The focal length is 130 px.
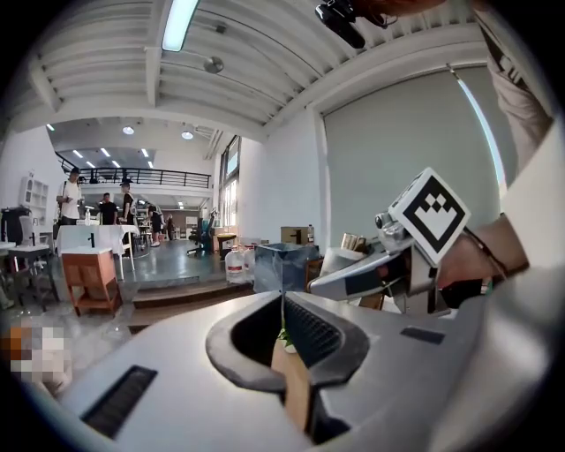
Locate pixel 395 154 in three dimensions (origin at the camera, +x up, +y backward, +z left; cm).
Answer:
(69.0, -97.6, -108.3)

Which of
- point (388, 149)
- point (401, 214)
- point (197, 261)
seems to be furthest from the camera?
point (197, 261)

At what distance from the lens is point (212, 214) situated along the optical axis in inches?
132.67

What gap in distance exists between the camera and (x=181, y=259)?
2.548m

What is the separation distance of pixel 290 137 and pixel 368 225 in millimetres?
1634

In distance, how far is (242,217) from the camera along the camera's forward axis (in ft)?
10.517

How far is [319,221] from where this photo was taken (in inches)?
57.61

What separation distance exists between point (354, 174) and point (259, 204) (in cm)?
174.2

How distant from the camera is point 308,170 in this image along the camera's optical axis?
1561 mm

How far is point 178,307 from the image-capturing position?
1166 mm

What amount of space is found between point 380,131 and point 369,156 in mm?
309

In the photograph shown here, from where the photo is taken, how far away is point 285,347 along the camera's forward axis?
1.558ft

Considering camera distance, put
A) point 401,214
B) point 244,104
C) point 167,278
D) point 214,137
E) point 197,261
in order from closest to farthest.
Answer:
point 401,214 < point 167,278 < point 244,104 < point 197,261 < point 214,137

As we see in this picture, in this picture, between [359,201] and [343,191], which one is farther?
[343,191]

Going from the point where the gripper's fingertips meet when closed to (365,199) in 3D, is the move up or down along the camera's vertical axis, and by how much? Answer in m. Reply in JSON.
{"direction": "up", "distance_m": 0.334}

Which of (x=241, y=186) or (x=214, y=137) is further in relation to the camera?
(x=214, y=137)

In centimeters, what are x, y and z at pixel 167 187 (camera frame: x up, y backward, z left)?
(187.7, -516.3, 562.4)

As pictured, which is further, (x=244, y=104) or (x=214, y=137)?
(x=214, y=137)

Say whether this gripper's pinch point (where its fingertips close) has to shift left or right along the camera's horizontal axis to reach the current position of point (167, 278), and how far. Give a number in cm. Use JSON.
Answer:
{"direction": "left", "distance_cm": 163.8}

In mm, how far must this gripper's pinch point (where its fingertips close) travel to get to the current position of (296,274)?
1164

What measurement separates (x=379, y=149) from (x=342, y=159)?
43.9cm

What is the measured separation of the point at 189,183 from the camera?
229.99 inches

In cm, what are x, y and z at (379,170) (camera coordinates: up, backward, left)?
(55.6, -111.4, -96.3)

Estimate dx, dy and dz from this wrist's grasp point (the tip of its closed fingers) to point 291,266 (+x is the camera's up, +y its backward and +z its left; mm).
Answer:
(-306, -1055, -70)

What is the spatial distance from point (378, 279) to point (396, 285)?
0.028 metres

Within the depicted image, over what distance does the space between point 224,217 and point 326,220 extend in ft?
15.489

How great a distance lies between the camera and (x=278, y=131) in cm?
202.9
